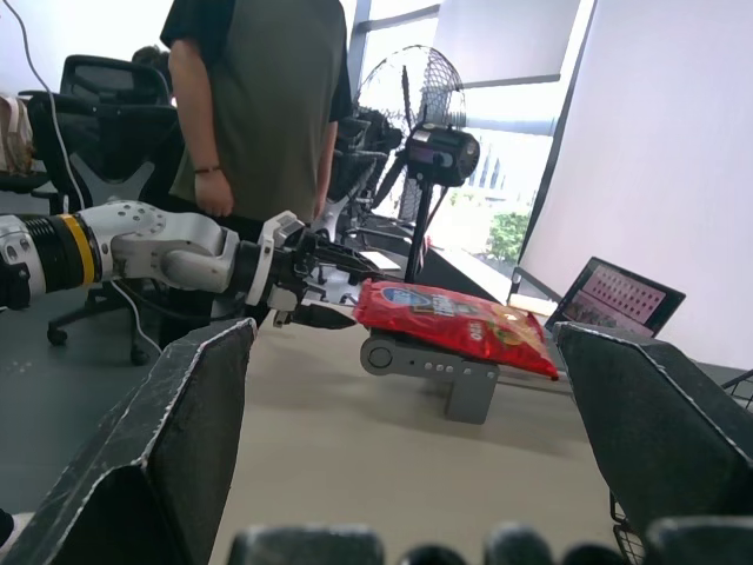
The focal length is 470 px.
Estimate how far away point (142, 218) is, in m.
0.396
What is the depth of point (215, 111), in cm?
96.5
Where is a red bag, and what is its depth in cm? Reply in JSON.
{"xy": [477, 328], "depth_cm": 45.3}
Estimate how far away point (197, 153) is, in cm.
95.0
